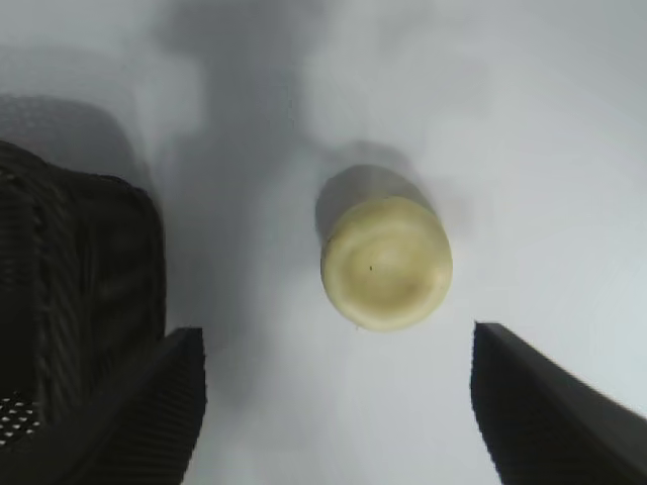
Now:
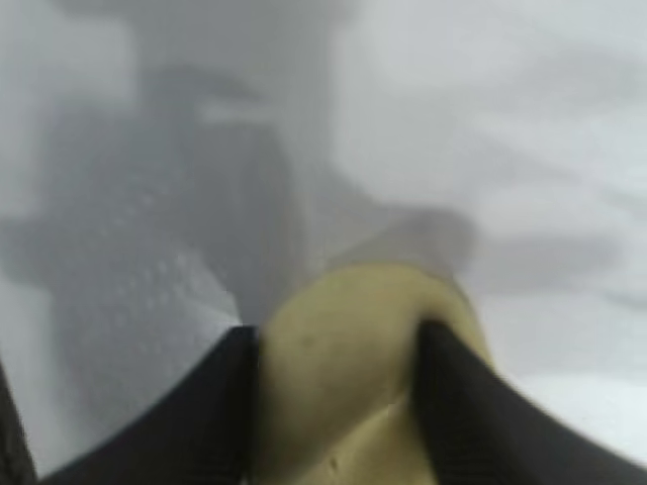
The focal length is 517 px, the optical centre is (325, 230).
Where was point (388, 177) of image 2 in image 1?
[406, 157]
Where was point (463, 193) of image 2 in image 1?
[444, 170]
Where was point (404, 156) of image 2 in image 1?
[416, 147]
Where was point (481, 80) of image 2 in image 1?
[458, 113]
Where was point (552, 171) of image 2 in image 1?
[489, 163]
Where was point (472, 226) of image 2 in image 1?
[447, 188]
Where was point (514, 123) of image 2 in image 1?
[472, 136]
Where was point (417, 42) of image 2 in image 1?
[428, 91]
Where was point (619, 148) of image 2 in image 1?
[523, 154]
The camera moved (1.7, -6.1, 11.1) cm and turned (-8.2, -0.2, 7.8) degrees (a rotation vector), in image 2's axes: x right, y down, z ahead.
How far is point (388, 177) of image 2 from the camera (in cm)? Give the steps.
In image 1: (406, 157)
Lens distortion: small
Corrected for the turn = (406, 157) rotated by (8.2, 0.2, -7.8) degrees = (394, 69)
Disparity in y = 69 − 177 = -108 px
Pixels from centre = 69 − 230 = -161 px
Depth = (focal length × move down − pixels from centre × move ahead) ÷ disparity = (517 × (-6.1) − (-161) × 11.1) ÷ (-108) = (-3153.7 − (-1787.1)) ÷ (-108) = -1366.6 ÷ (-108) = 12.7 cm
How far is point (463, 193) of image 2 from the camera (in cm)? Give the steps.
In image 1: (444, 170)
Lens distortion: small
Corrected for the turn = (444, 170) rotated by (8.2, 0.2, -7.8) degrees = (435, 77)
Disparity in y = 77 − 193 = -116 px
Pixels from centre = 77 − 230 = -153 px
Depth = (focal length × move down − pixels from centre × move ahead) ÷ disparity = (517 × (-6.1) − (-153) × 11.1) ÷ (-116) = (-3153.7 − (-1698.3)) ÷ (-116) = -1455.4 ÷ (-116) = 12.5 cm
